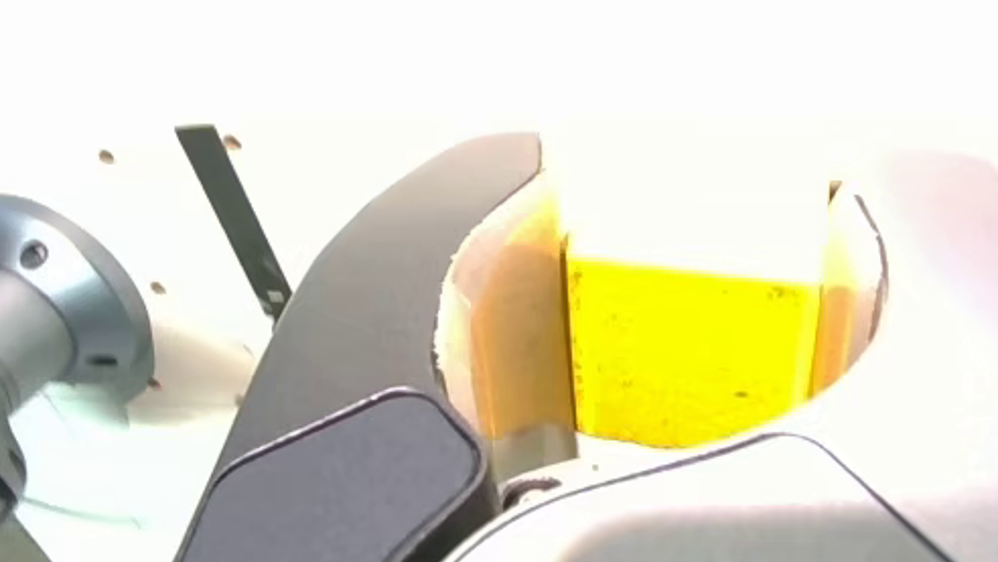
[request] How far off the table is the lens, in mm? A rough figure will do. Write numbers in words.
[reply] two hundred twenty-seven millimetres
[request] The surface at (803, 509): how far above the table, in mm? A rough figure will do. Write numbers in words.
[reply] one hundred eighty-seven millimetres
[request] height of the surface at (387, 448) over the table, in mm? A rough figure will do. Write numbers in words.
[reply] one hundred eighty-five millimetres
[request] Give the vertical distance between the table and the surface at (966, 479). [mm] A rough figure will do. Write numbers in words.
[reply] one hundred eighty-three millimetres
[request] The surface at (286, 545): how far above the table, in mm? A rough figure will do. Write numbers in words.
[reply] one hundred ninety-five millimetres
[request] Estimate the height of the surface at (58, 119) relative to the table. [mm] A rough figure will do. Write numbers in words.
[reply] zero millimetres
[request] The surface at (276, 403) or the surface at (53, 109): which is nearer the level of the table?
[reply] the surface at (53, 109)
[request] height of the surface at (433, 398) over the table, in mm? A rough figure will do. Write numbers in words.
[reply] one hundred seventy-nine millimetres
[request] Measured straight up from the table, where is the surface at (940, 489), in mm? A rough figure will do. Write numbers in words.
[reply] one hundred eighty-four millimetres
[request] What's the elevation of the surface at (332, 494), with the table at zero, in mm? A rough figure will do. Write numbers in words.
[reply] one hundred ninety millimetres
